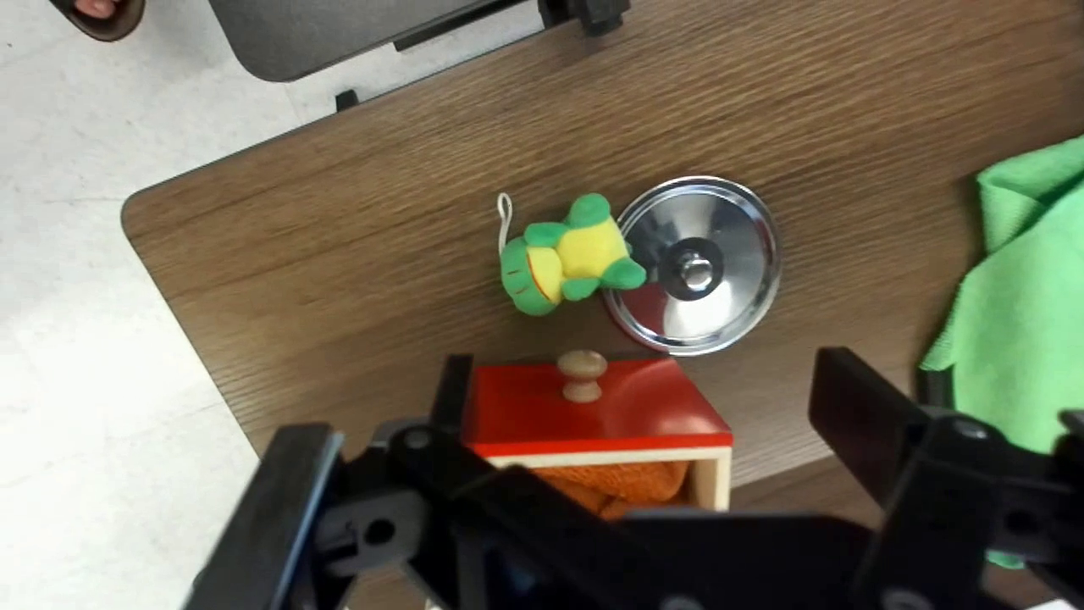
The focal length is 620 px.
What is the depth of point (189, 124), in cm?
94.2
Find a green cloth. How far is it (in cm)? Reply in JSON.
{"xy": [1010, 341], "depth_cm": 31.3}
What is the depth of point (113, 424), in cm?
109.0
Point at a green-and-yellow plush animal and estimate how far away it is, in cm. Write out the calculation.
Location: (566, 259)
Edge pixels: (510, 294), (621, 235)
Size in pixels = sqrt((621 - 510)^2 + (294 - 235)^2) = 126 px
Physical size ≈ 6.0 cm
Distance = focal length * physical size / size in pixels = 620 * 6.0 / 126 = 29.5 cm
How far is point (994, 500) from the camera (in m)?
0.089
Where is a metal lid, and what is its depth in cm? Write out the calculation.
Location: (698, 230)
Edge pixels: (679, 355), (711, 177)
Size in pixels = sqrt((711 - 679)^2 + (355 - 177)^2) = 181 px
Physical size ≈ 9.6 cm
Distance = focal length * physical size / size in pixels = 620 * 9.6 / 181 = 32.9 cm
